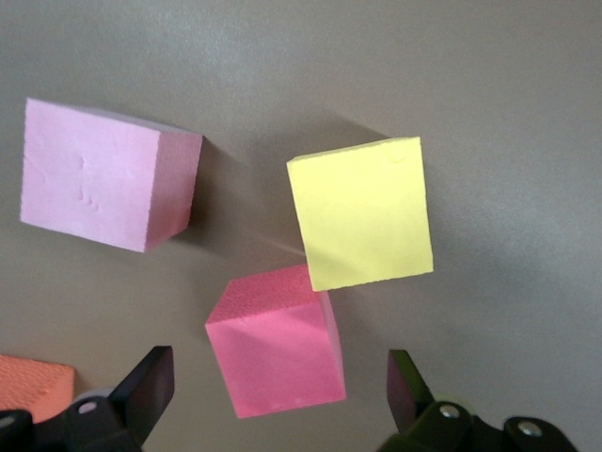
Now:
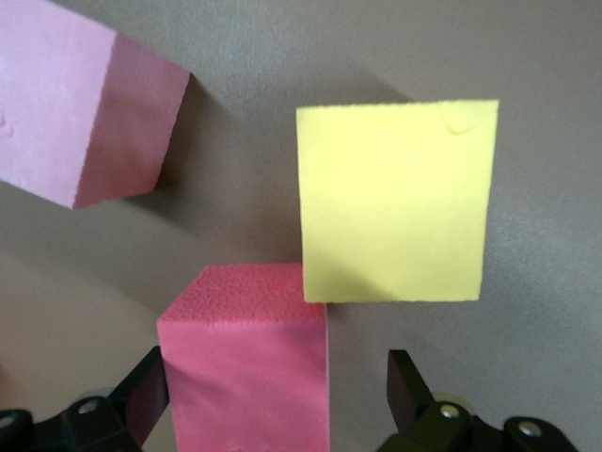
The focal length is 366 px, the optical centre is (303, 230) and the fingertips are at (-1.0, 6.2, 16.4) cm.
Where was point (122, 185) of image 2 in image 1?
[170, 228]
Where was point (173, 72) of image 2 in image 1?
[192, 140]
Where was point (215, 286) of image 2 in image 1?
[240, 294]
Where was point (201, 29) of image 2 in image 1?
[206, 103]
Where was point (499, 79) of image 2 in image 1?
[435, 104]
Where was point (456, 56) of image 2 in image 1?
[399, 92]
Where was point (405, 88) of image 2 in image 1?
[365, 122]
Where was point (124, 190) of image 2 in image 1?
[171, 232]
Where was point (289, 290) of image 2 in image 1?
[294, 286]
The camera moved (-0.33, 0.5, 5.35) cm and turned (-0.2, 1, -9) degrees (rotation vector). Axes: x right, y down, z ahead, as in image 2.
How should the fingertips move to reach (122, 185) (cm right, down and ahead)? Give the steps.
Same point in image 1: (170, 228)
Lens distortion: small
Without the rotation = (170, 228) rotated by (0.2, -1, 9) degrees = (165, 205)
Shift in x = 165 − 122 = 43 px
Pixels from centre = 165 − 303 = -138 px
Depth = (focal length × move right − pixels from centre × move ahead) ÷ shift = (366 × (-0.33) − (-138) × 5.35) ÷ 43 = (-120.78 − (-738.3)) ÷ 43 = 617.52 ÷ 43 = 14.4 cm
Right of the camera = (x − centre x) × depth ÷ focal length = (122 − 303) × 14.4 ÷ 366 = -7.1 cm
Down from the camera = (y − centre y) × depth ÷ focal length = (185 − 230) × 14.4 ÷ 366 = -1.8 cm
Offset = (right, down, depth) − fingertips = (-7.1, -1.8, 14.4) − (-1.0, 6.2, 16.4) = (-6.1, -8.0, -2.0) cm
Is that point where the fingertips would close? no
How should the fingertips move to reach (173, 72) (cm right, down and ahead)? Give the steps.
Same point in image 1: (192, 140)
Lens distortion: small
Without the rotation = (192, 140) rotated by (0.2, -1, 9) degrees = (201, 121)
Shift in y = 121 − 72 = 49 px
Pixels from centre = 121 − 230 = -109 px
Depth = (focal length × move down − pixels from centre × move ahead) ÷ shift = (366 × 0.5 − (-109) × 5.35) ÷ 49 = (183 − (-583.15)) ÷ 49 = 766.15 ÷ 49 = 15.6 cm
Right of the camera = (x − centre x) × depth ÷ focal length = (173 − 303) × 15.6 ÷ 366 = -5.5 cm
Down from the camera = (y − centre y) × depth ÷ focal length = (72 − 230) × 15.6 ÷ 366 = -6.7 cm
Offset = (right, down, depth) − fingertips = (-5.5, -6.7, 15.6) − (-1.0, 6.2, 16.4) = (-4.5, -12.9, -0.8) cm
Is that point where the fingertips would close? no
